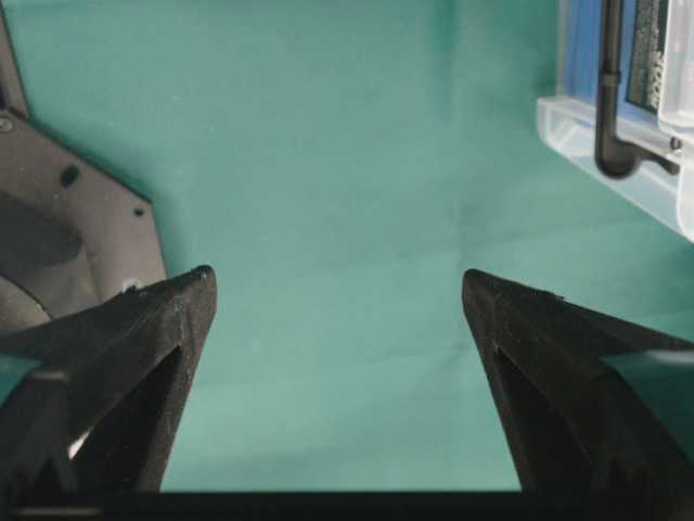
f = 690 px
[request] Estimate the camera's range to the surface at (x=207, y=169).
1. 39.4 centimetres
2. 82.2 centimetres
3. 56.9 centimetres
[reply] 1.
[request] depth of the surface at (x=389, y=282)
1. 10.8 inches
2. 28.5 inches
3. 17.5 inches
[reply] 3.
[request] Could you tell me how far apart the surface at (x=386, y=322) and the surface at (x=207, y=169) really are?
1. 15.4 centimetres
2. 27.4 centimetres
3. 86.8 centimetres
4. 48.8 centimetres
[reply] 1.
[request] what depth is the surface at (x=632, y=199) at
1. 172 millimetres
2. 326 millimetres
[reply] 2.
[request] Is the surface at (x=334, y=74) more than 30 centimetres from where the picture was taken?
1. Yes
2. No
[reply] 1.
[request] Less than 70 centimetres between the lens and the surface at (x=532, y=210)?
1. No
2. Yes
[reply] 2.
